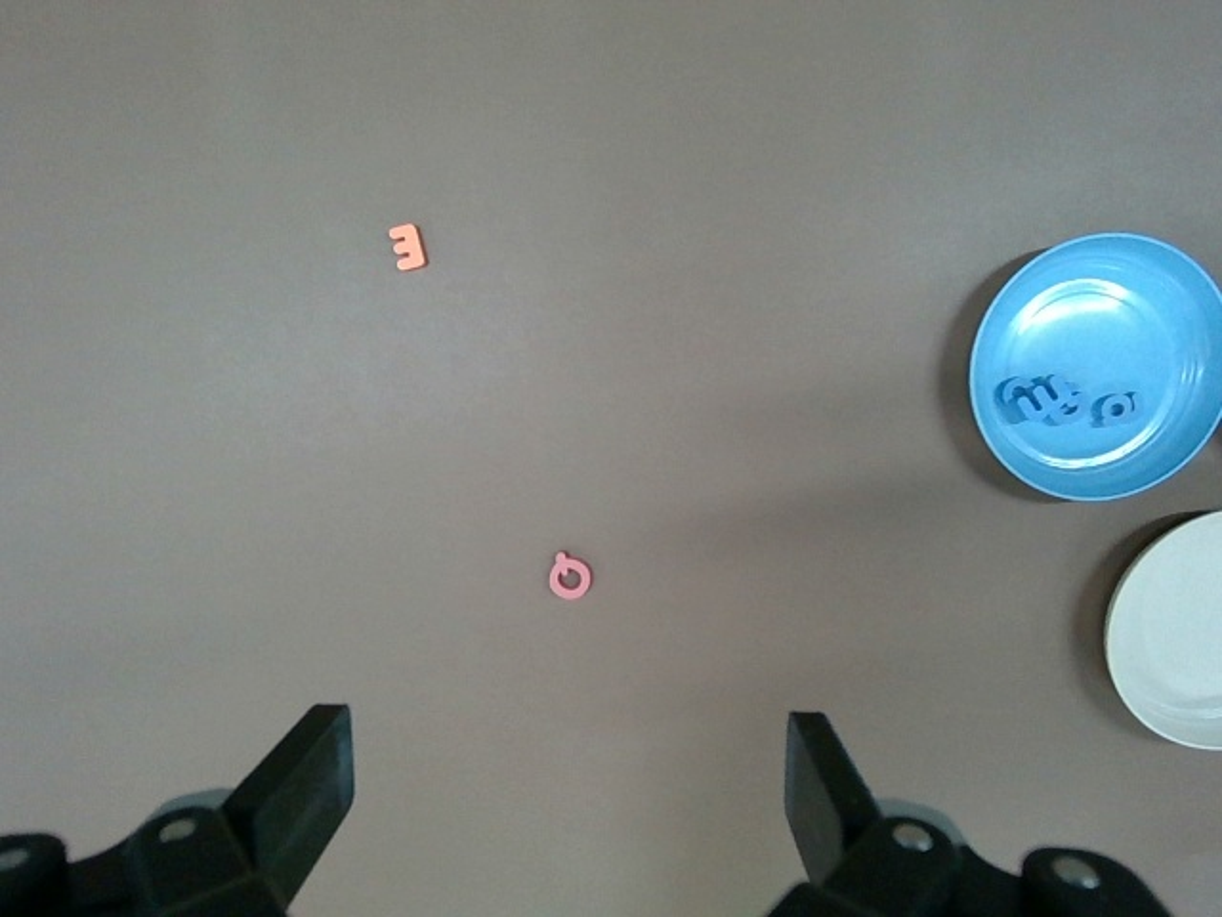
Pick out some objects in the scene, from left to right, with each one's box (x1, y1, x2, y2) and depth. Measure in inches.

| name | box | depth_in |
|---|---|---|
| blue plate | [970, 233, 1222, 501] | 22.2 |
| white plate | [1106, 512, 1222, 749] | 23.5 |

